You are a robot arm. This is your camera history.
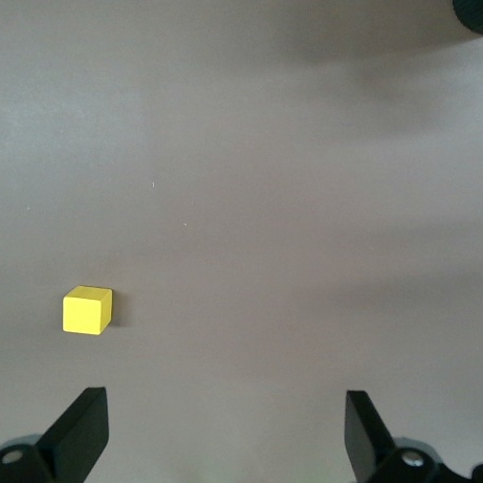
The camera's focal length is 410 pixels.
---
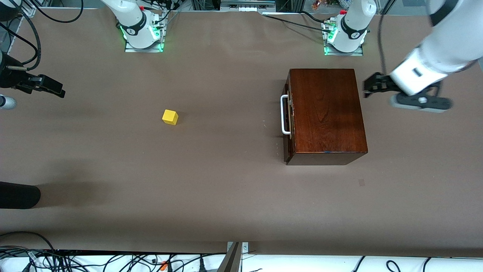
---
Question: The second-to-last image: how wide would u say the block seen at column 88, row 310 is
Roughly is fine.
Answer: Somewhere near 63 millimetres.

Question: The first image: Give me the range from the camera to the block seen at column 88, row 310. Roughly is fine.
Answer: Somewhere near 532 millimetres.

